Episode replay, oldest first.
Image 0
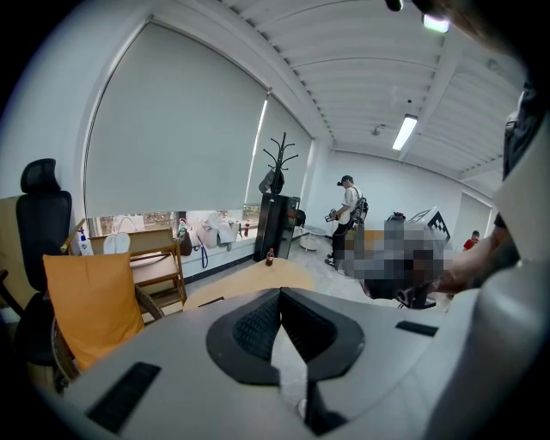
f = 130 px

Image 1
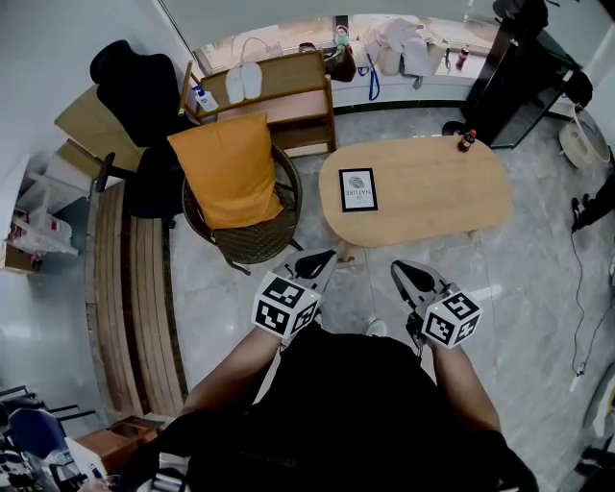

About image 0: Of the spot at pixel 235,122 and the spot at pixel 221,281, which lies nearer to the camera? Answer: The nearer one is the spot at pixel 221,281.
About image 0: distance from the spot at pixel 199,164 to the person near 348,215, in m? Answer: ~2.14 m
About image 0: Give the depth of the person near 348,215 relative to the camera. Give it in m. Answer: Roughly 1.94 m from the viewpoint.
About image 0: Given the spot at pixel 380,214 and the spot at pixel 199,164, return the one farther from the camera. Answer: It's the spot at pixel 380,214.
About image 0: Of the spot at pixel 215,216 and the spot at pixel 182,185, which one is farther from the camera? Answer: The spot at pixel 215,216 is the farther one.
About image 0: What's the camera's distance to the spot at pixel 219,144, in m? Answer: Approximately 1.24 m.
